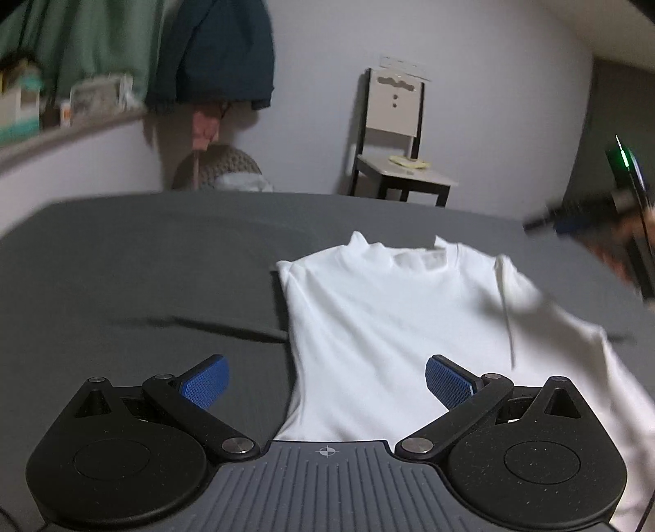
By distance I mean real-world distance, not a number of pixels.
Checking: how far is pixel (133, 310) from pixel (240, 92)? 45.9 in
Tell me the distance between pixel (82, 239) and pixel (394, 247). 16.6 in
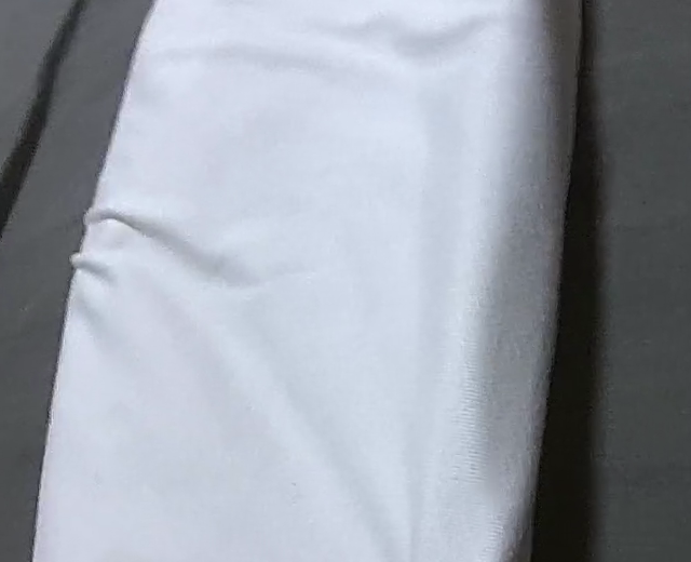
Checking: how far is pixel (469, 344) from pixel (582, 286)? 1.4 in
Tell me the distance between pixel (536, 109) and pixel (674, 31). 1.8 in
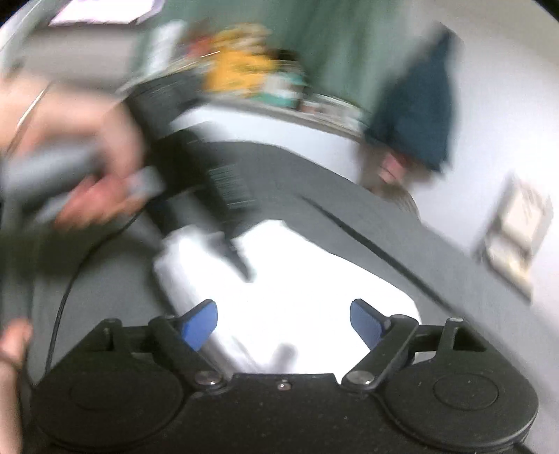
Checking: how far is pixel (385, 43) from pixel (455, 303)? 58.7 in
Tell me the distance between pixel (298, 225) and pixel (465, 110). 69.1 in
